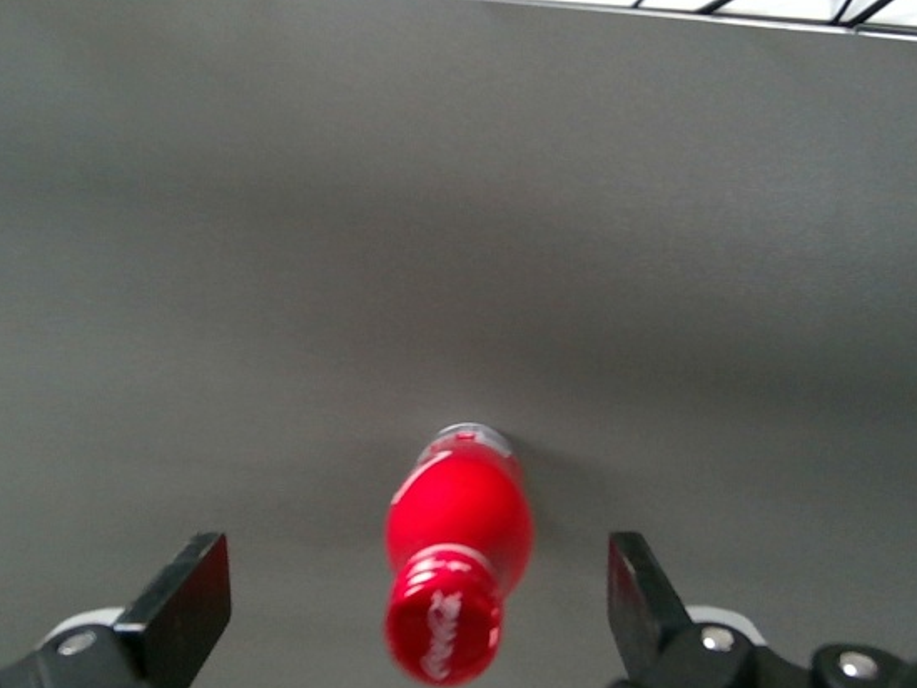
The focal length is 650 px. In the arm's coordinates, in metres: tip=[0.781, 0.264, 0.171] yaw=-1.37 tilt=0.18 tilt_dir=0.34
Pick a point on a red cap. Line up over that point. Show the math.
Red cap: pixel (446, 605)
Where the gripper would land: (430, 488)
Offset right in the picture ≈ 0.008 m
Offset up in the picture ≈ -0.021 m
Picture right, in the arm's axes = (cos(yaw), sin(yaw)) = (cos(-1.37), sin(-1.37)) = (0.199, -0.980)
Picture up, in the arm's axes = (-sin(yaw), cos(yaw)) = (0.980, 0.199)
Move = offset right × picture right + offset up × picture up = 0.008 × (0.199, -0.980) + (-0.021) × (0.980, 0.199) = (-0.019, -0.012) m
New position = tip + move = (0.781, 0.264) + (-0.019, -0.012) = (0.762, 0.252) m
Length of the move = √((-0.019)² + (-0.012)²) = 0.022 m
Lined up already (within 0.02 m)? 0.022 ≥ 0.02, so no
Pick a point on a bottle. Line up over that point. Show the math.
Bottle: pixel (456, 526)
Where the gripper would land: (430, 488)
Offset right in the picture ≈ 0.010 m
Offset up in the picture ≈ -0.008 m
Picture right, in the arm's axes = (cos(yaw), sin(yaw)) = (cos(-1.37), sin(-1.37)) = (0.199, -0.980)
Picture up, in the arm's axes = (-sin(yaw), cos(yaw)) = (0.980, 0.199)
Move = offset right × picture right + offset up × picture up = 0.010 × (0.199, -0.980) + (-0.008) × (0.980, 0.199) = (-0.006, -0.011) m
New position = tip + move = (0.781, 0.264) + (-0.006, -0.011) = (0.775, 0.253) m
Length of the move = √((-0.006)² + (-0.011)²) = 0.013 m
Lined up already (within 0.02 m)? 0.013 < 0.02, so yes
